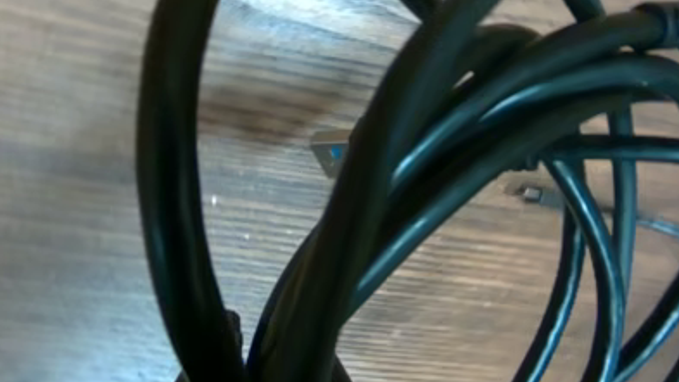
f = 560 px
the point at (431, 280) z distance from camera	24.9 cm
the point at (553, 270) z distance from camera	26.4 cm
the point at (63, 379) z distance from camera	21.5 cm
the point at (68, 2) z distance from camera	18.5 cm
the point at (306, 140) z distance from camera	22.0 cm
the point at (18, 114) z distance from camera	18.9 cm
